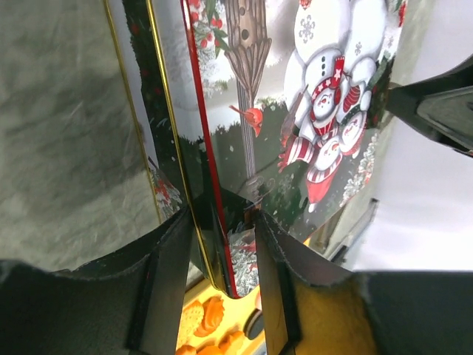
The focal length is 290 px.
the yellow tray near <239, 310> offset from the jaw tips along pointing direction: 18 millimeters.
left/right shift for the yellow tray near <239, 310>: Right 10 millimeters.
fingertip distance (the orange cookie near <214, 310>): 167 millimeters.
